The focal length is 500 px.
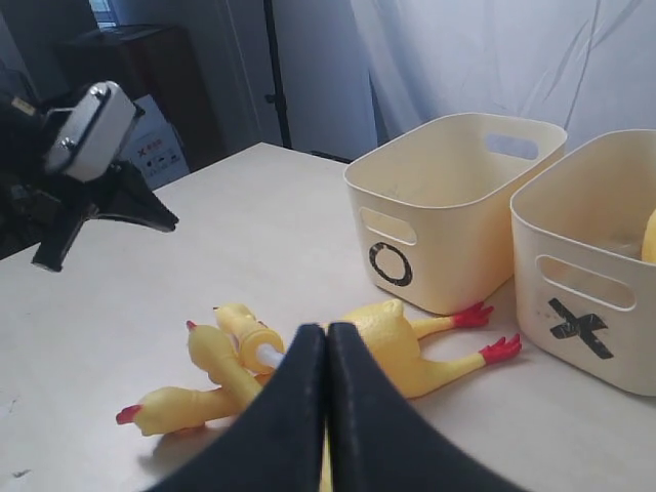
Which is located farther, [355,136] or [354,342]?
[355,136]

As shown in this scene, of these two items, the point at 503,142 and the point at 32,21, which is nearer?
the point at 503,142

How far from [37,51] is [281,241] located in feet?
6.464

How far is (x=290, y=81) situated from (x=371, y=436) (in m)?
1.601

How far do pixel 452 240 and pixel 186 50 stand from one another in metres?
1.814

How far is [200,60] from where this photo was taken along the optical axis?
2047 millimetres

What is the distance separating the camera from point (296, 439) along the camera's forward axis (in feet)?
0.234

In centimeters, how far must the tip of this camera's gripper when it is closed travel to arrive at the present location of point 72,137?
30.0

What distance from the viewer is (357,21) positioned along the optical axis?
1.126 m

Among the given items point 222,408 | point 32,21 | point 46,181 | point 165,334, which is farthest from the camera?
point 32,21

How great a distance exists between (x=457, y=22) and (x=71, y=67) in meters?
1.847

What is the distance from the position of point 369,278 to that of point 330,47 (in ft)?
3.038

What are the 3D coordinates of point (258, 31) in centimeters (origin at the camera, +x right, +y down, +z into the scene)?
(-22.1, -63.3, 166.0)

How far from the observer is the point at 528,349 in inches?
19.55

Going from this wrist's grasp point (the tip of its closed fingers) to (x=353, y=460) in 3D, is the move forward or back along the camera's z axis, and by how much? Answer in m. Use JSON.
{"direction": "back", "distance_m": 0.054}

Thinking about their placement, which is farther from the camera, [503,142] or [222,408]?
[503,142]

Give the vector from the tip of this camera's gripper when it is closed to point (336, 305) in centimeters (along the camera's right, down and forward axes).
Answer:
(1.3, 6.5, 48.3)

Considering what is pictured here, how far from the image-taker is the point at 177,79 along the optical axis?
2004 millimetres

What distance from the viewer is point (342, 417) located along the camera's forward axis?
0.257 feet

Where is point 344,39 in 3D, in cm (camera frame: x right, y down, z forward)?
(4.8, -48.0, 131.3)

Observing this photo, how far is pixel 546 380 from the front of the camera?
0.461m

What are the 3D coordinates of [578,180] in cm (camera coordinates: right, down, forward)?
(27.0, -4.7, 54.5)

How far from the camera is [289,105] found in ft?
5.469

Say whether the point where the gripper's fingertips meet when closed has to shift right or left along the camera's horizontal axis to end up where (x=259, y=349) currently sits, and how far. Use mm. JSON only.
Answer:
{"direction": "left", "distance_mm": 56}

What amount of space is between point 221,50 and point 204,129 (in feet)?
1.205

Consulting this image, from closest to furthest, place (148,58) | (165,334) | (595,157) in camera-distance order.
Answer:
(595,157), (165,334), (148,58)

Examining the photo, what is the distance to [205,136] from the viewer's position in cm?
213.7
